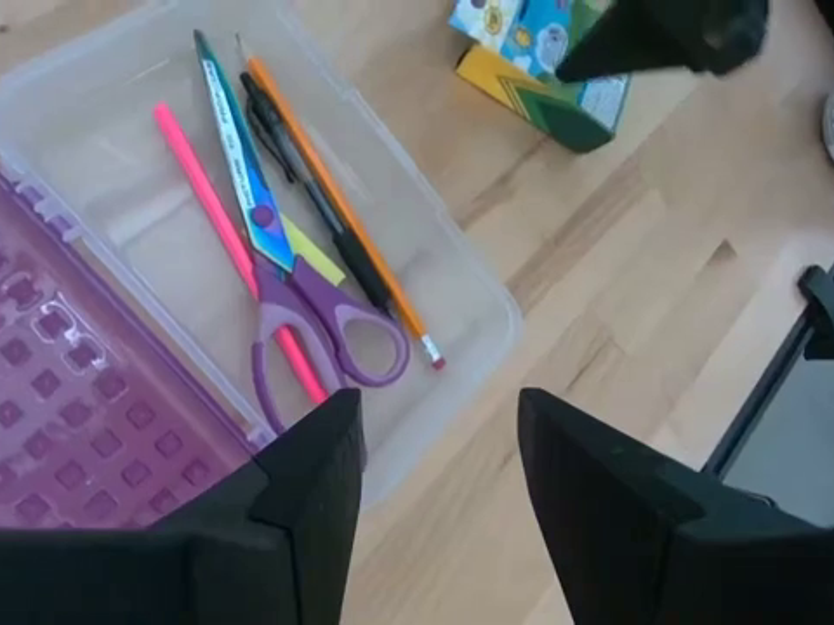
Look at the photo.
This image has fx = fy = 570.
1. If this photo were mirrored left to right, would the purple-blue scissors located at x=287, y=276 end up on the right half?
yes
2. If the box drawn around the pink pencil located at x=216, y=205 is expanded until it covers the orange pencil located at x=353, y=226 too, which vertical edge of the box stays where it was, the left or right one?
left
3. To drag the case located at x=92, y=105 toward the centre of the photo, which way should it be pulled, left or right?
right
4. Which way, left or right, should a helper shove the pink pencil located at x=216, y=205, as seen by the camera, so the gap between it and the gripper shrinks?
right
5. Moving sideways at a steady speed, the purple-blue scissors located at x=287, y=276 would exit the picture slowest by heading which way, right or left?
right
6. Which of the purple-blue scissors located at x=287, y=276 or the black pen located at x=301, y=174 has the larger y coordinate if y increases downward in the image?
the purple-blue scissors
